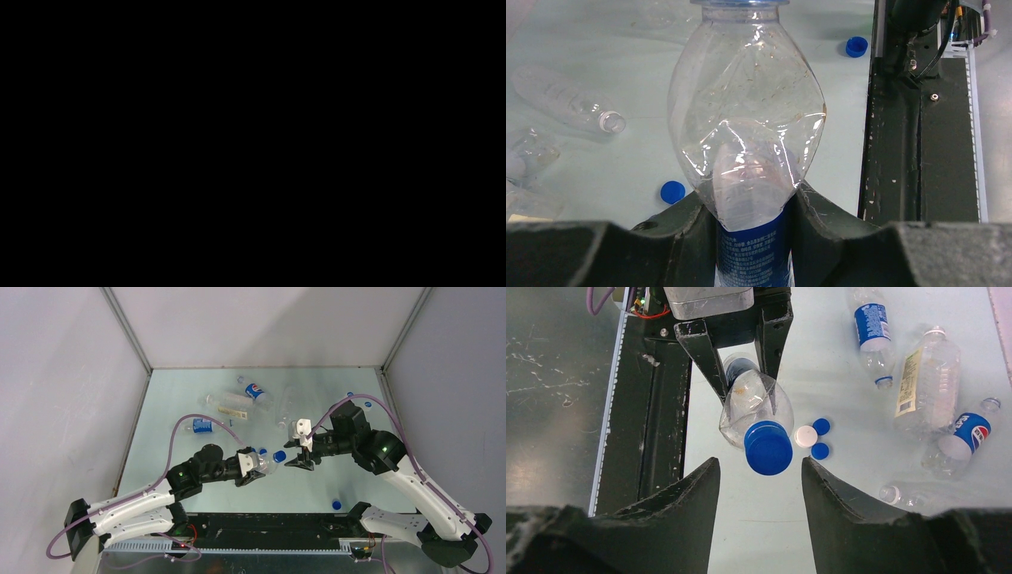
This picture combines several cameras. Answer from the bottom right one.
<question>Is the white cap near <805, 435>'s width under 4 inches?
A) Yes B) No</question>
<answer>A) Yes</answer>
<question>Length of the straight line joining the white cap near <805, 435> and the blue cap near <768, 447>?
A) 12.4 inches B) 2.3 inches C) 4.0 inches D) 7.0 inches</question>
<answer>A) 12.4 inches</answer>
